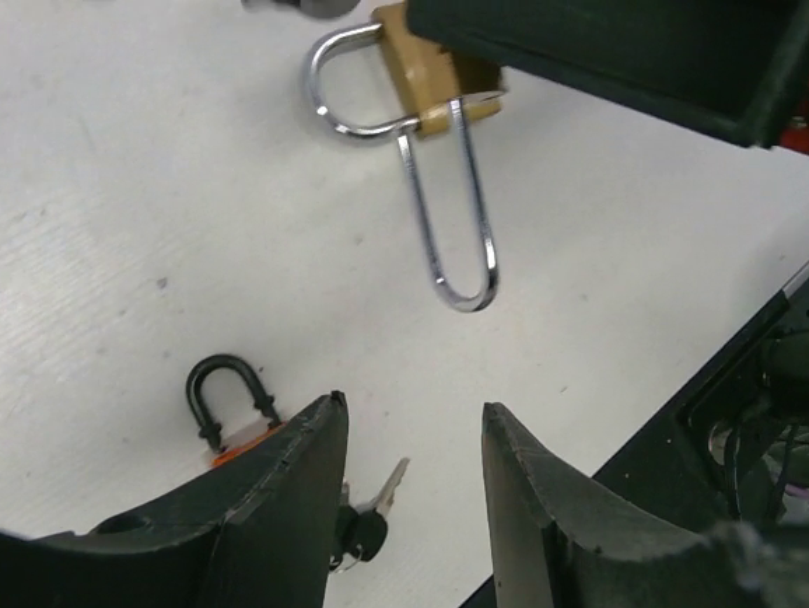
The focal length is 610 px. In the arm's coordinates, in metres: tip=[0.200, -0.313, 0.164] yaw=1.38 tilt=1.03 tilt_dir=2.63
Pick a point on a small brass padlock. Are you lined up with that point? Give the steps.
Small brass padlock: pixel (441, 104)
Spot straight below the gripper: (274, 397)
Gap right in the image ≈ 0.074 m
Gap up in the image ≈ 0.148 m
Image right, in the arm's axes = (cos(yaw), sin(yaw)) = (cos(1.38), sin(1.38)) = (0.190, 0.982)
Image up, in the arm's axes = (-sin(yaw), cos(yaw)) = (-0.982, 0.190)
Move = gap right · image right + gap up · image up = 0.074 · (0.190, 0.982) + 0.148 · (-0.982, 0.190) = (-0.131, 0.101) m
New position = tip + move = (0.200, -0.313) + (-0.131, 0.101) = (0.069, -0.212) m
Distance to move = √((-0.131)² + 0.101²) = 0.165 m
Lined up (within 0.02 m)? 0.165 ≥ 0.02, so no
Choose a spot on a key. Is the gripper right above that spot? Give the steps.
Key: pixel (367, 535)
Spot straight below the gripper: (274, 397)
Gap right in the image ≈ 0.044 m
Gap up in the image ≈ -0.067 m
Image right, in the arm's axes = (cos(yaw), sin(yaw)) = (cos(1.38), sin(1.38)) = (0.190, 0.982)
Image up, in the arm's axes = (-sin(yaw), cos(yaw)) = (-0.982, 0.190)
Move = gap right · image right + gap up · image up = 0.044 · (0.190, 0.982) + (-0.067) · (-0.982, 0.190) = (0.074, 0.030) m
New position = tip + move = (0.200, -0.313) + (0.074, 0.030) = (0.274, -0.283) m
Distance to move = √(0.074² + 0.030²) = 0.080 m
Lined up (within 0.02 m)? 0.080 ≥ 0.02, so no
